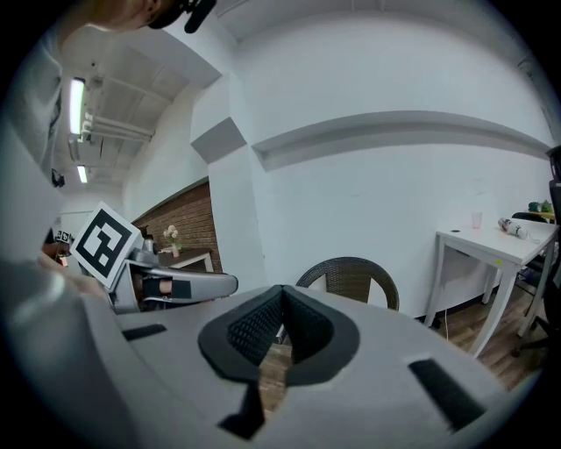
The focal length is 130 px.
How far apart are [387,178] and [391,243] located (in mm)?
397

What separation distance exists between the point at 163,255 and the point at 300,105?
6.039 feet

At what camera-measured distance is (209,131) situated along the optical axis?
28.41 inches

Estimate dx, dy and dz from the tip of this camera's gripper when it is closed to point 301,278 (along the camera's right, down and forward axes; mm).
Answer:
(137, 302, 666)

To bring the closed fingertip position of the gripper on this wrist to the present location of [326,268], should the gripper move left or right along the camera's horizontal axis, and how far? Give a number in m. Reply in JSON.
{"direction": "right", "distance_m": 0.297}

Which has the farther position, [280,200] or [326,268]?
[280,200]

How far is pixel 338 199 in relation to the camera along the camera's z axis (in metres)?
0.78

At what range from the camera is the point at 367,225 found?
2.374 feet

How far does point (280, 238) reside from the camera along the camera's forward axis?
0.95 meters

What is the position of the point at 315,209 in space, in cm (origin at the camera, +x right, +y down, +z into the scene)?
(22.2, -7.7, 84.0)

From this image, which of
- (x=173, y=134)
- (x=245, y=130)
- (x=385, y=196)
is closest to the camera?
(x=385, y=196)

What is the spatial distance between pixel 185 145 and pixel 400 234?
2.08 metres

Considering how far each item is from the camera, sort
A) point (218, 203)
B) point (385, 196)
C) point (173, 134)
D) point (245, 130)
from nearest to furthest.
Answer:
point (385, 196) < point (245, 130) < point (218, 203) < point (173, 134)

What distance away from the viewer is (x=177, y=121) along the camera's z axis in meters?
1.25

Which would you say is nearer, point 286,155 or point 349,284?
point 349,284

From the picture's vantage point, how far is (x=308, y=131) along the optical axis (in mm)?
717

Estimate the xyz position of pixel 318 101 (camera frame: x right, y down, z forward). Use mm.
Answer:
(225, -717, 614)

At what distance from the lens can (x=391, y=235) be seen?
66.8 centimetres

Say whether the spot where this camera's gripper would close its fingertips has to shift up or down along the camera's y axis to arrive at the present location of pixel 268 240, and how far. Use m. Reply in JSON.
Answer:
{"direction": "down", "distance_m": 0.079}

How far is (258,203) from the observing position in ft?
2.68

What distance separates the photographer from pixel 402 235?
638 millimetres

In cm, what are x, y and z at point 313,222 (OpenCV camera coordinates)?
(21.3, 0.8, 85.2)

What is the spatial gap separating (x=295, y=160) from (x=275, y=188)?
247 millimetres

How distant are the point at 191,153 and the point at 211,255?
109.5cm

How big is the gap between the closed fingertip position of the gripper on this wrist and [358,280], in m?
0.79

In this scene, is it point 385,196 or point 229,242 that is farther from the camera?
point 229,242

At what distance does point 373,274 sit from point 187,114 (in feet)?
7.84
